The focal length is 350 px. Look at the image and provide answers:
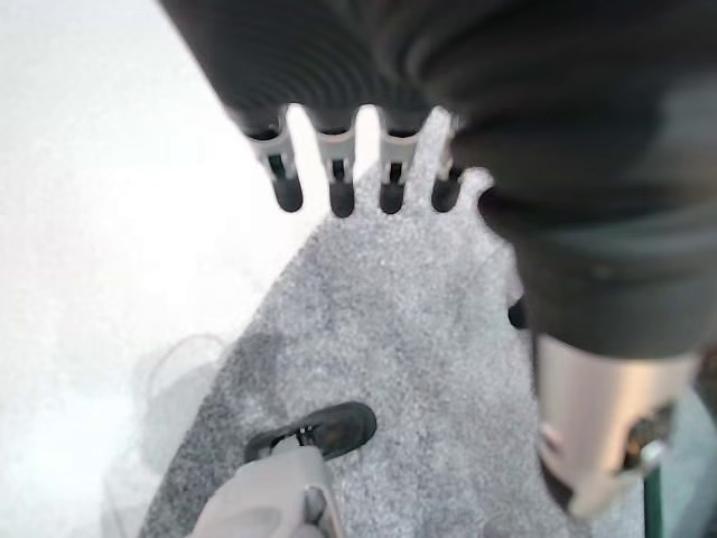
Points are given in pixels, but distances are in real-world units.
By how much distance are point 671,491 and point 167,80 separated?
1197 mm

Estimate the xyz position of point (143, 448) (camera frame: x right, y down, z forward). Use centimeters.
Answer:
(-30.0, 21.3, 48.0)

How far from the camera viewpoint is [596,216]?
0.121 ft

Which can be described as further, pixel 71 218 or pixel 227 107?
pixel 71 218

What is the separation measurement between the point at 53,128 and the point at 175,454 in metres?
0.58

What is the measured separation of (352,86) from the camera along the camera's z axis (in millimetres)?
71

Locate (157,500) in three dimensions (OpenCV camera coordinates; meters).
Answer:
(-0.273, 0.275, 0.465)

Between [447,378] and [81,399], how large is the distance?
54.3 centimetres

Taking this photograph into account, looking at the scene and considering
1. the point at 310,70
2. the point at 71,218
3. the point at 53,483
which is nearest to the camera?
the point at 310,70

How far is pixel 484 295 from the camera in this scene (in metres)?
0.67

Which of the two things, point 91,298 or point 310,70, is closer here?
point 310,70

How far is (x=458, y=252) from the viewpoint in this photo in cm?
68.2

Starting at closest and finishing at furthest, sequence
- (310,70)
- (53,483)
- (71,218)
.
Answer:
(310,70), (53,483), (71,218)

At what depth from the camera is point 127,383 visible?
50.0 centimetres

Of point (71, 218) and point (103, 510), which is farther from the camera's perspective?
point (71, 218)

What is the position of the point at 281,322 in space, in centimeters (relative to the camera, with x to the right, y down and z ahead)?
(-13.3, 4.8, 56.4)

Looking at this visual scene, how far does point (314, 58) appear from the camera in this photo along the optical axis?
63 millimetres

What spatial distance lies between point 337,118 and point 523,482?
2.128 feet

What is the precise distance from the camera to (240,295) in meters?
0.57

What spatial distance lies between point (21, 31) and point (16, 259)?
18.74 inches

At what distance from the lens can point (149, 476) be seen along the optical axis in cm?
47.2

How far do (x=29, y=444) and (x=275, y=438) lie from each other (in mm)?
317

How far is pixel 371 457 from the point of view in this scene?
0.53 metres
